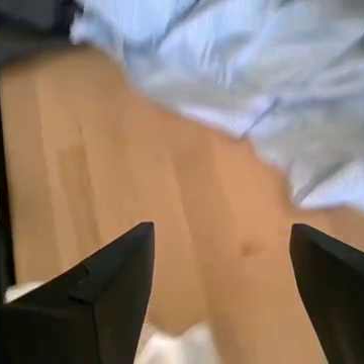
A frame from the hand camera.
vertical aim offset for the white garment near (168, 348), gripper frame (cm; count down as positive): +20.3
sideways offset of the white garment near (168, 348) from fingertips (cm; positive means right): -3.8
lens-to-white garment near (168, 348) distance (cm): 31.4
